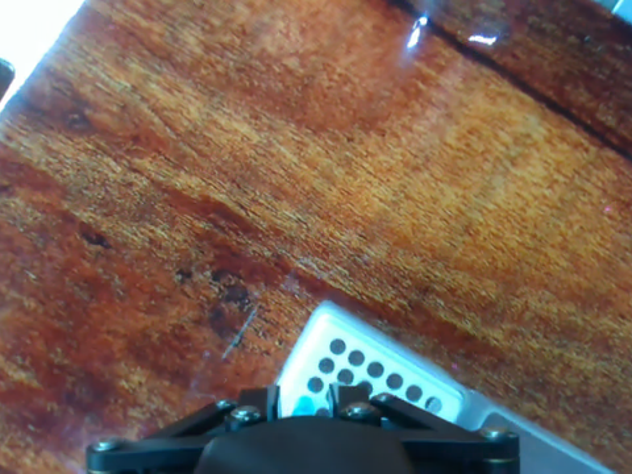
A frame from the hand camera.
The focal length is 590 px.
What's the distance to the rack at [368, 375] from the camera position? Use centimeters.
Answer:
28.5cm
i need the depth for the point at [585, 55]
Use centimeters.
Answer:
33.7cm
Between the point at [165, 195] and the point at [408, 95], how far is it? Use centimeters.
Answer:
15.2cm
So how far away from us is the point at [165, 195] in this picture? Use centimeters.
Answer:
34.6cm
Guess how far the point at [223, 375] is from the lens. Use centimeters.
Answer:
34.4cm
